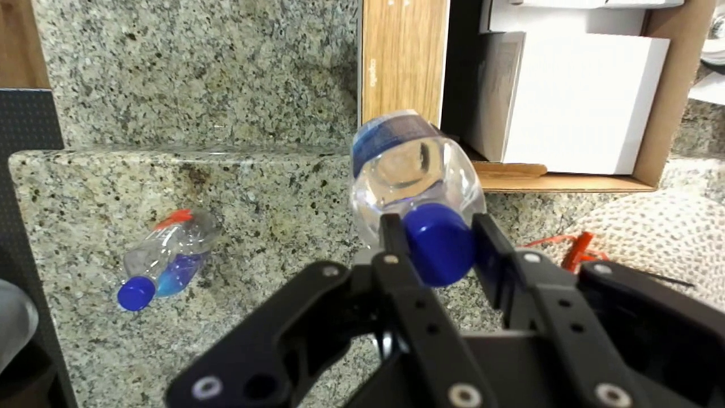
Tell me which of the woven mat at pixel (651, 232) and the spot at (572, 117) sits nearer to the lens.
The spot at (572, 117)
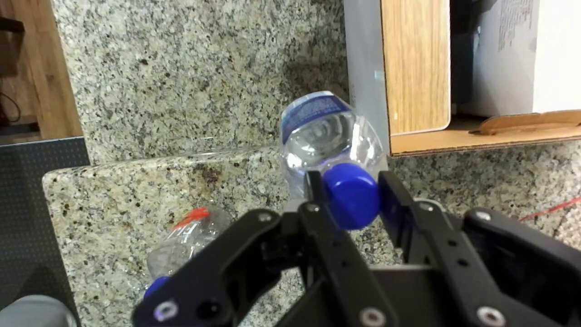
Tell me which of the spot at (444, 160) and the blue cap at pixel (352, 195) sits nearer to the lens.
The blue cap at pixel (352, 195)
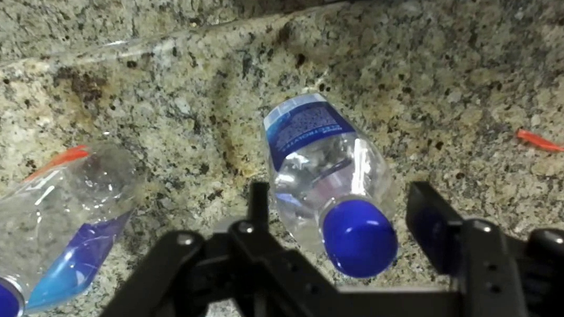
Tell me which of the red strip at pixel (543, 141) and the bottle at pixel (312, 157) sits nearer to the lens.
The bottle
